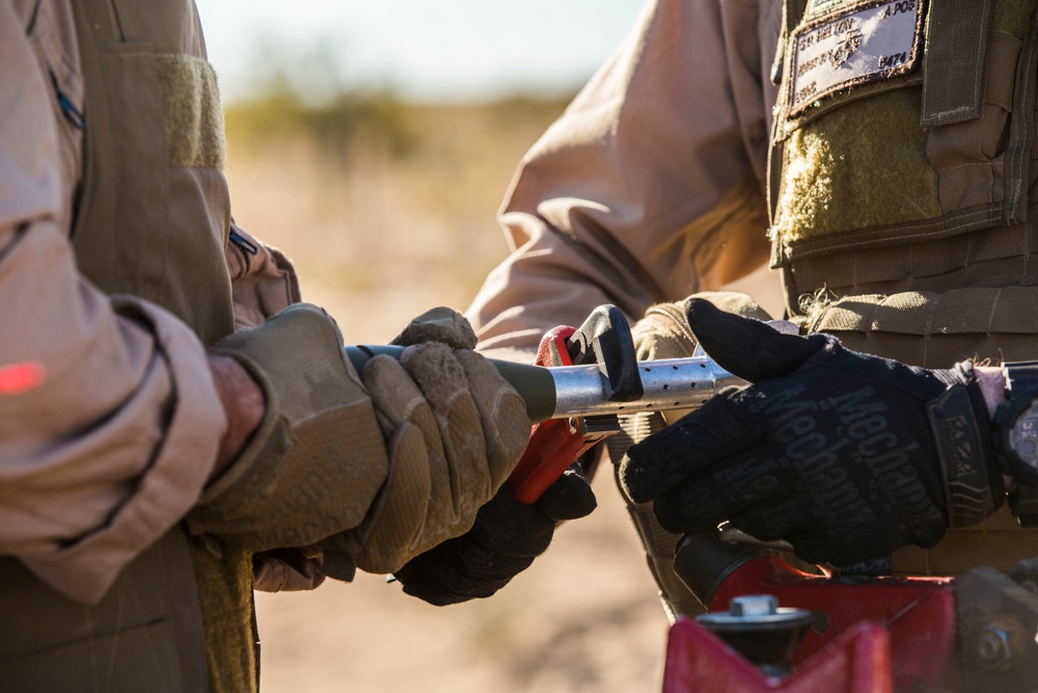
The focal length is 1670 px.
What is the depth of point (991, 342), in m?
1.011
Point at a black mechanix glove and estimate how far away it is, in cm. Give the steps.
Position in the image: (820, 447)
Edges: (633, 447), (998, 465)
Size in pixels = √((998 - 633)² + (465 - 447)²) = 365 px
True size ≈ 19.3 cm
Depth = focal length · true size / size in pixels = 1670 · 19.3 / 365 = 88.3 cm
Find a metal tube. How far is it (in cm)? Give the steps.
Position in the image: (654, 381)
Edges: (556, 396), (745, 381)
Size in pixels = √((745 - 556)² + (396 - 381)²) = 190 px
True size ≈ 10.3 cm
Depth = focal length · true size / size in pixels = 1670 · 10.3 / 190 = 90.5 cm
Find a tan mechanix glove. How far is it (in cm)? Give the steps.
Position in the image: (362, 445)
Edges: (188, 516), (527, 420)
Size in pixels = √((527 - 188)² + (516 - 420)²) = 352 px
True size ≈ 17.4 cm
Depth = focal length · true size / size in pixels = 1670 · 17.4 / 352 = 82.6 cm
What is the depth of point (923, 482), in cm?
88.1
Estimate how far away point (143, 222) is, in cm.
81.6
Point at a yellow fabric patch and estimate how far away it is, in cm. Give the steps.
Position in the image: (857, 169)
Edges: (772, 230), (924, 132)
Size in pixels = √((924 - 772)² + (230 - 132)²) = 181 px
True size ≈ 11.7 cm
Depth = focal length · true size / size in pixels = 1670 · 11.7 / 181 = 108.0 cm
